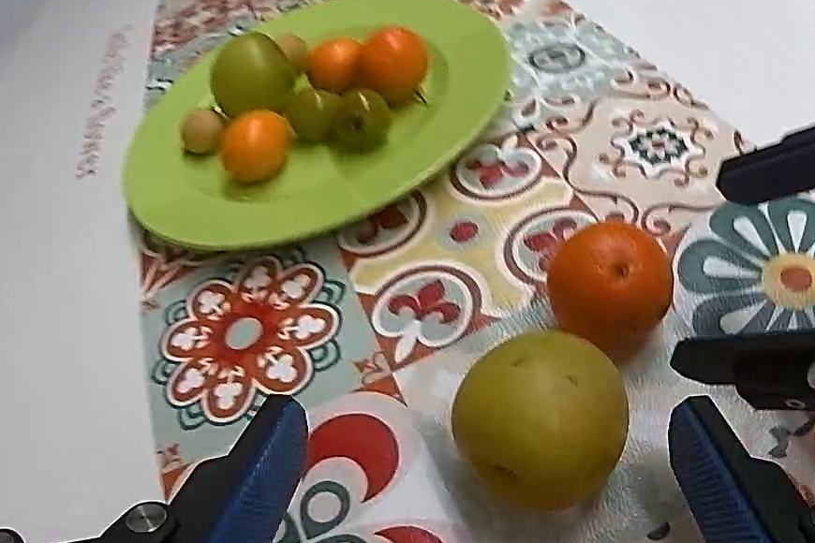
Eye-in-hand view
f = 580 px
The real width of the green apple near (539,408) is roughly 1.8 in.
